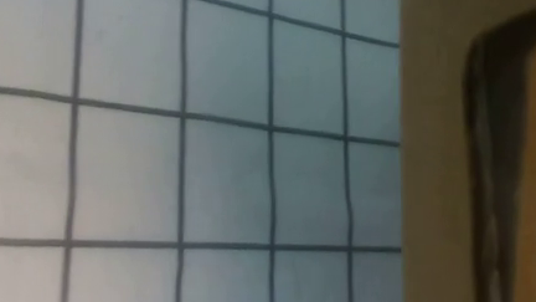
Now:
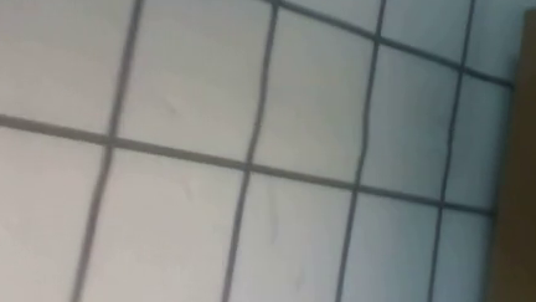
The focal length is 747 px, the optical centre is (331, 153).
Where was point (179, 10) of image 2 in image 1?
[214, 151]
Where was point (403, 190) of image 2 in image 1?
[391, 246]
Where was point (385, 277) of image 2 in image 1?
out of view
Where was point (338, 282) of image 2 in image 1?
out of view
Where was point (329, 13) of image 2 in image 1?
[314, 130]
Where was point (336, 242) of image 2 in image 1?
[348, 292]
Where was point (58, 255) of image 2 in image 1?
out of view
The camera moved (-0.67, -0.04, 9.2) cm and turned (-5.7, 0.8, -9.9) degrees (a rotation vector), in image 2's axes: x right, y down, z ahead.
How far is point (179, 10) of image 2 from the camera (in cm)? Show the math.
Same point in image 1: (214, 151)
Lens distortion: small
Without the rotation = (214, 151) rotated by (5.7, -0.8, 9.9) degrees = (211, 55)
Disparity in y = 55 - 10 = 45 px
Pixels from centre = 55 - 153 = -98 px
Depth = (focal length * move down - pixels from centre * move ahead) / disparity = (747 * (-0.04) - (-98) * 9.2) / 45 = (-29.88 - (-901.6)) / 45 = 871.72 / 45 = 19.4 cm
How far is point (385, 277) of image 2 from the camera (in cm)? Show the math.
Same point in image 1: out of view, so can't triangulate
Depth: about 24.2 cm
